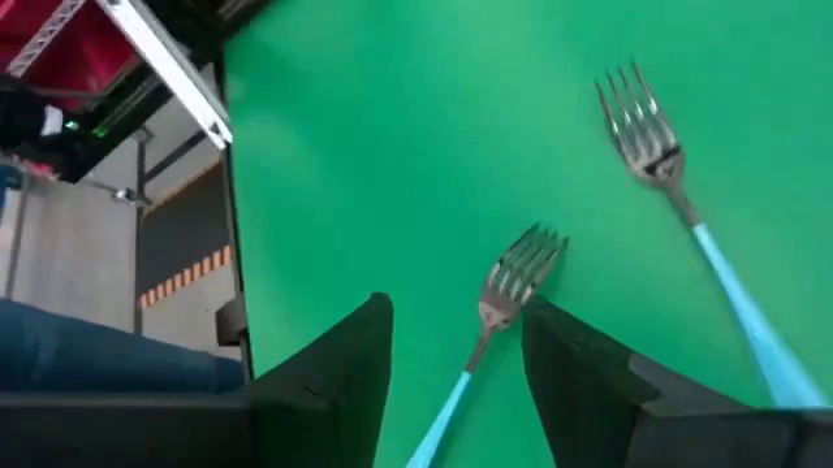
### If the fork at pixel (x=643, y=135) and the teal handle at pixel (x=794, y=389) were both pushed rightward across the camera's view, which of the fork at pixel (x=643, y=135) or the teal handle at pixel (x=794, y=389) would be in the lead?
the teal handle

### If the teal handle at pixel (x=794, y=389) were shoved sideways into the fork at pixel (x=643, y=135), which side of the teal handle at pixel (x=794, y=389) would take the hit, right or left, as the camera sees it?
left

### Reading the photo as a north-up map, which of the teal handle at pixel (x=794, y=389) or the fork at pixel (x=643, y=135) would you reach first when walking in from its southern edge?
the teal handle

